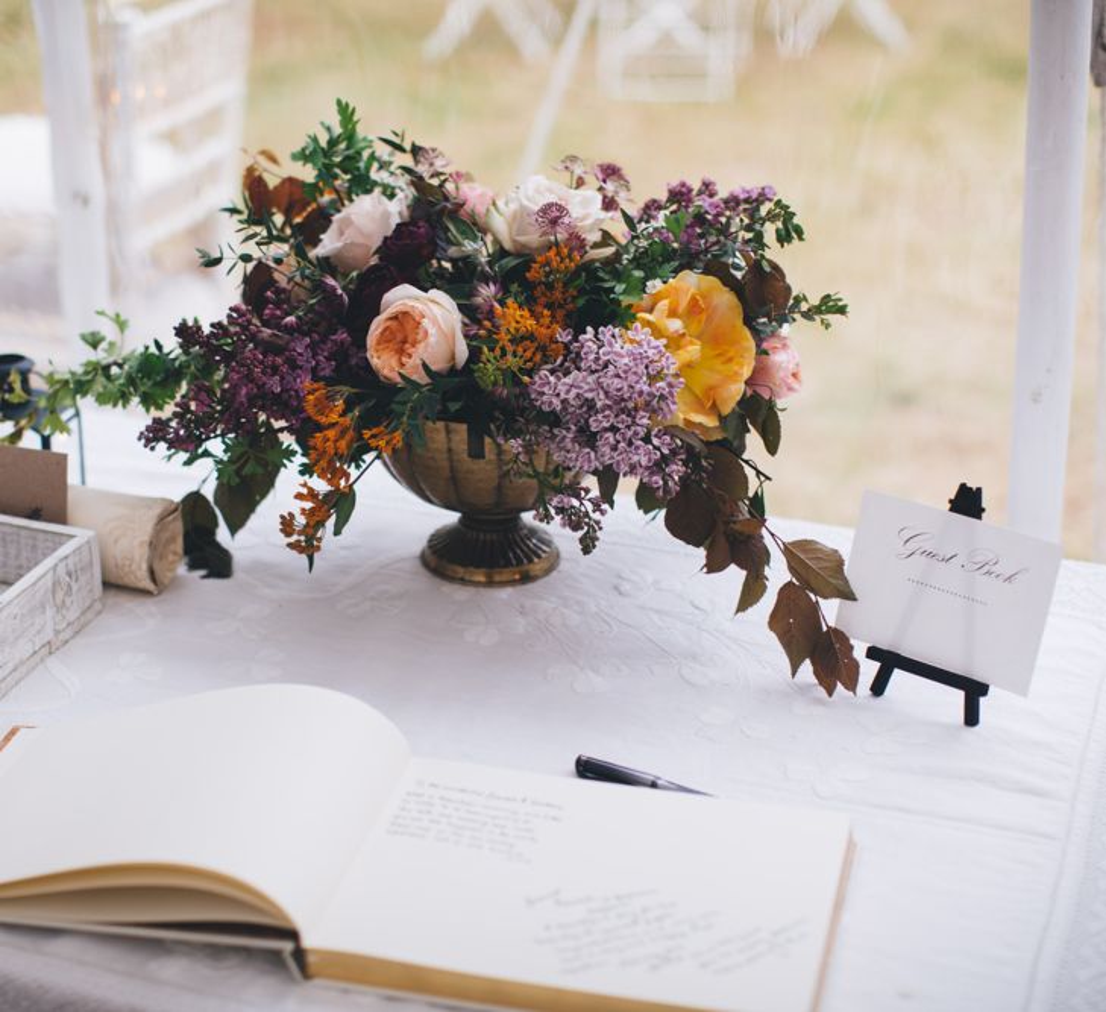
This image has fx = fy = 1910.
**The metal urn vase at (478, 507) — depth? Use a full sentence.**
The distance between the lens and the metal urn vase at (478, 507) is 167 cm.

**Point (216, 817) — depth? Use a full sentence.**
The distance between the lens and point (216, 817) is 126 cm.

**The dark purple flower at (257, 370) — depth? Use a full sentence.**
The distance between the lens and the dark purple flower at (257, 370) is 154 cm.

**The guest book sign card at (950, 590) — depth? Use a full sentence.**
The distance between the lens and the guest book sign card at (950, 590) is 151 cm.

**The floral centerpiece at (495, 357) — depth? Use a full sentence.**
The distance between the lens and the floral centerpiece at (495, 357) is 151 cm.

